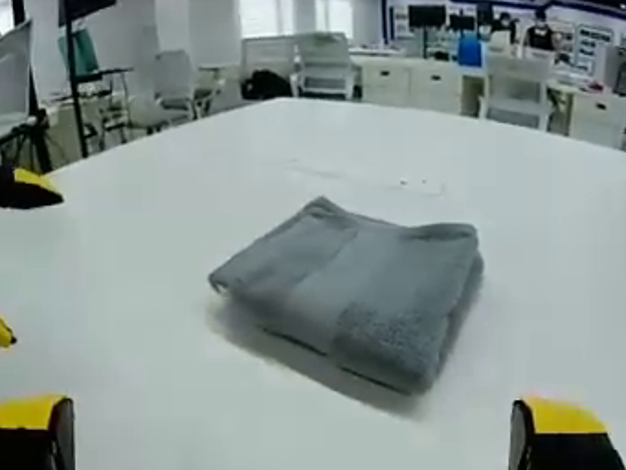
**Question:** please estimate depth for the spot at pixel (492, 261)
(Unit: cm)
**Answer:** 38.1

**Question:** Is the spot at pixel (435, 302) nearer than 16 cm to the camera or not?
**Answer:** no

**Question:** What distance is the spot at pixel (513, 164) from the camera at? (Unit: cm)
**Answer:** 66.2

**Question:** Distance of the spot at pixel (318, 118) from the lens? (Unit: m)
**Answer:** 1.007

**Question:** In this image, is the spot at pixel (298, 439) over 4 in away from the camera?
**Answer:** yes

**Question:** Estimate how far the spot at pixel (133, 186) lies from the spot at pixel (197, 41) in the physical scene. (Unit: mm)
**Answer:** 4230

